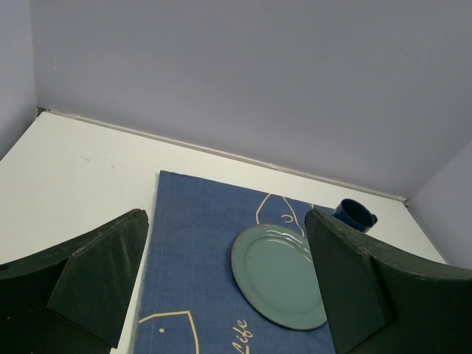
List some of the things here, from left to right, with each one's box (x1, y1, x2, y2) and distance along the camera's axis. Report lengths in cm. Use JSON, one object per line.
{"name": "blue placemat", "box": [133, 172, 335, 354], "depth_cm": 44.5}
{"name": "green plate", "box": [232, 225, 327, 330], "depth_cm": 55.6}
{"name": "dark blue mug", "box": [333, 199, 378, 232], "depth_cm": 69.3}

